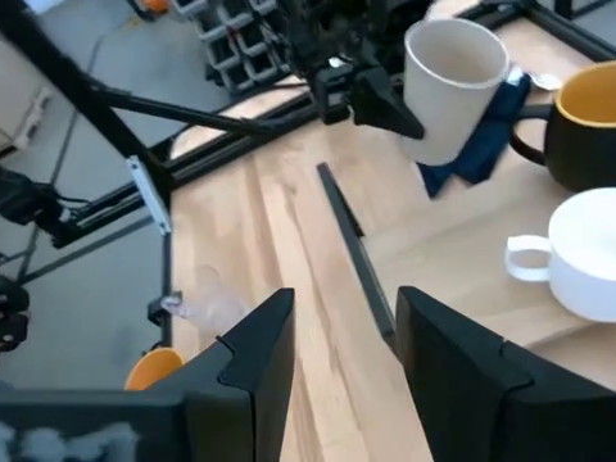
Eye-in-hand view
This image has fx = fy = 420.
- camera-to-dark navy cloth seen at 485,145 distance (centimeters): 56.9
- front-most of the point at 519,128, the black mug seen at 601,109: black mug seen at 601,109
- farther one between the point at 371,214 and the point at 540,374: point at 371,214
